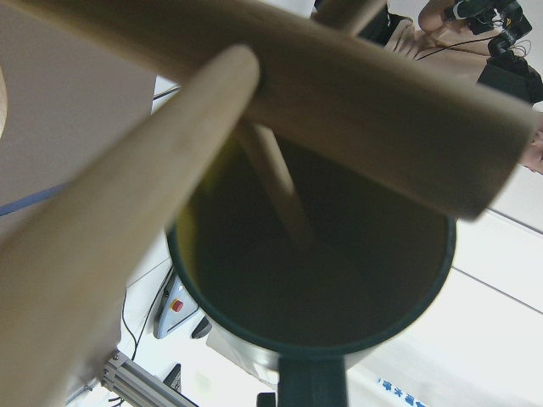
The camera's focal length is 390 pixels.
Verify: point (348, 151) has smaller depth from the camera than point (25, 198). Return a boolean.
True

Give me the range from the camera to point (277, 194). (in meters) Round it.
0.13m.

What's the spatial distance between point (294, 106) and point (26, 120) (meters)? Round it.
0.31m.

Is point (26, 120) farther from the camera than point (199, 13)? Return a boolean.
True

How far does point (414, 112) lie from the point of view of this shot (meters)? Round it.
0.07m.

